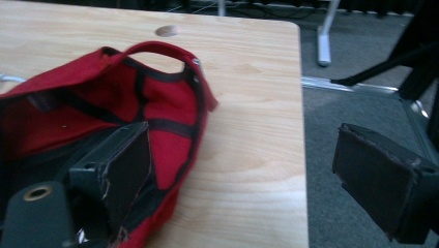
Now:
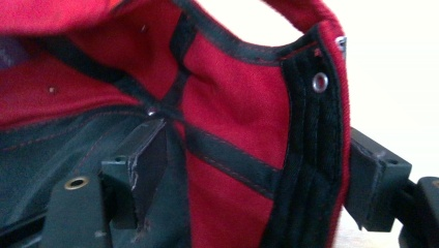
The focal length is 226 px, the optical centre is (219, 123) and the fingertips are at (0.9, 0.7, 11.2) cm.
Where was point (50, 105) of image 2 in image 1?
[65, 136]
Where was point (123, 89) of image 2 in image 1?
[106, 120]
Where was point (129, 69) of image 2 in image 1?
[110, 109]
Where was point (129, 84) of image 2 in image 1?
[110, 117]
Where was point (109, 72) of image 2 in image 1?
[99, 112]
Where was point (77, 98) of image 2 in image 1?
[81, 129]
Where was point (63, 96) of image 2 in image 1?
[73, 130]
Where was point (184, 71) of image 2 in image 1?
[142, 103]
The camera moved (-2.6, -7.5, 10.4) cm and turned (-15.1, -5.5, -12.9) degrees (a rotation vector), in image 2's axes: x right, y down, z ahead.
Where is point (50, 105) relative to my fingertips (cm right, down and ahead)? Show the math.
In image 1: (65, 136)
Lens distortion: small
With the camera's turn undone = (65, 136) rotated by (15.1, 5.5, 12.9) degrees = (97, 45)
Disparity in y = 45 − 105 = -60 px
Pixels from centre = 45 − 123 = -78 px
Depth = (focal length × move down − pixels from centre × move ahead) ÷ disparity = (226 × (-7.5) − (-78) × 10.4) ÷ (-60) = (-1695 − (-811.2)) ÷ (-60) = -883.8 ÷ (-60) = 14.7 cm
Right of the camera = (x − centre x) × depth ÷ focal length = (50 − 219) × 14.7 ÷ 226 = -11.0 cm
Down from the camera = (y − centre y) × depth ÷ focal length = (105 − 123) × 14.7 ÷ 226 = -1.2 cm
Offset = (right, down, depth) − fingertips = (-11.0, -1.2, 14.7) − (0.9, 0.7, 11.2) = (-11.9, -1.9, 3.5) cm
Would the fingertips close on that exact spot? no
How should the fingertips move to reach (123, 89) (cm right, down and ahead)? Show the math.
In image 1: (106, 120)
Lens distortion: small
With the camera's turn undone = (106, 120) rotated by (15.1, 5.5, 12.9) degrees = (137, 37)
Disparity in y = 37 − 89 = -52 px
Pixels from centre = 37 − 123 = -86 px
Depth = (focal length × move down − pixels from centre × move ahead) ÷ disparity = (226 × (-7.5) − (-86) × 10.4) ÷ (-52) = (-1695 − (-894.4)) ÷ (-52) = -800.6 ÷ (-52) = 15.4 cm
Right of the camera = (x − centre x) × depth ÷ focal length = (123 − 219) × 15.4 ÷ 226 = -6.5 cm
Down from the camera = (y − centre y) × depth ÷ focal length = (89 − 123) × 15.4 ÷ 226 = -2.3 cm
Offset = (right, down, depth) − fingertips = (-6.5, -2.3, 15.4) − (0.9, 0.7, 11.2) = (-7.4, -3.0, 4.2) cm
Would the fingertips close on that exact spot? no
